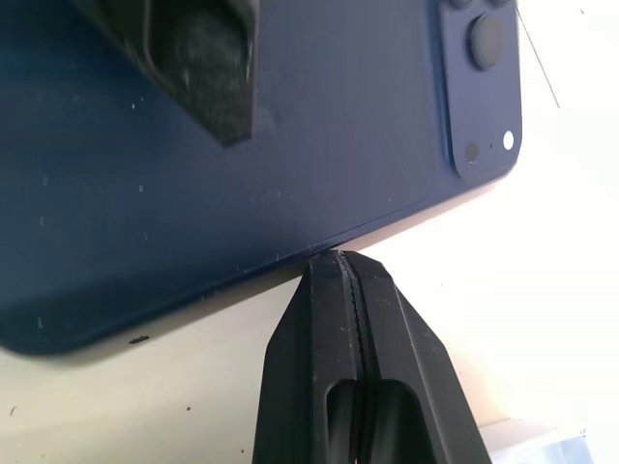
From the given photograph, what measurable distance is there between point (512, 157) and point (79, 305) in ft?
0.477

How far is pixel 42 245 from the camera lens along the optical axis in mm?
68

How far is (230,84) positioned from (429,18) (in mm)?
85

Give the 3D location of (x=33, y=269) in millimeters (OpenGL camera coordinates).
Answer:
(-48, -7, -67)

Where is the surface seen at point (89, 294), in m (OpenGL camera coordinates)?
(-0.041, -0.012, -0.071)

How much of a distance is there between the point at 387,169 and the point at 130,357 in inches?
3.19

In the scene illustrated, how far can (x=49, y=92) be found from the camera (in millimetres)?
68

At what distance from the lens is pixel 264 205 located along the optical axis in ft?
0.284

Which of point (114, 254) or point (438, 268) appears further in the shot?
point (438, 268)

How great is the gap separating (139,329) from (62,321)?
14mm

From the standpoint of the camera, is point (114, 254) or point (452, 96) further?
point (452, 96)

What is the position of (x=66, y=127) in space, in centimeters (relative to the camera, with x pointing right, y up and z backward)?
(-4.4, 1.9, -7.0)

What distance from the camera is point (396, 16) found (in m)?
0.110

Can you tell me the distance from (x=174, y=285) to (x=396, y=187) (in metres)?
0.067

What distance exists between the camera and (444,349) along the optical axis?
6.6 cm

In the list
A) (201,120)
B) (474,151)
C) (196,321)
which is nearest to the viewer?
(201,120)

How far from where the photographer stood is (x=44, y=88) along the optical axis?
0.222 feet

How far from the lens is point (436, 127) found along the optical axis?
12.1 centimetres

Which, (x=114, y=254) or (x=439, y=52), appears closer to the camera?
(x=114, y=254)

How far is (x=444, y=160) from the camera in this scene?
0.123m

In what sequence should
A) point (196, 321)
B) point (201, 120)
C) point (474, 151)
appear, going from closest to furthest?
point (201, 120), point (196, 321), point (474, 151)

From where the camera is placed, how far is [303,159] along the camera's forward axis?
0.092 m
